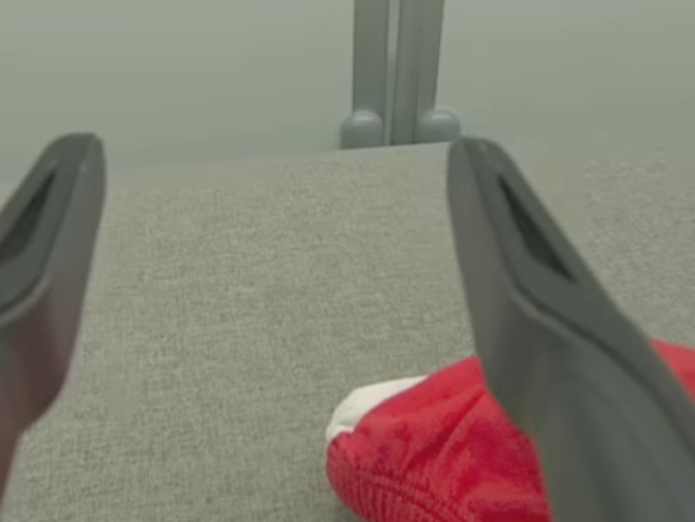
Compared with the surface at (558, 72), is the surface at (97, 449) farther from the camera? no
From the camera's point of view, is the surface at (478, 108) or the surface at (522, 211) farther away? the surface at (478, 108)
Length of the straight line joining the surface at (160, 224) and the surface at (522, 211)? approximately 31.8 cm
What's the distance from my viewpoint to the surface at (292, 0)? approximately 70.8 cm
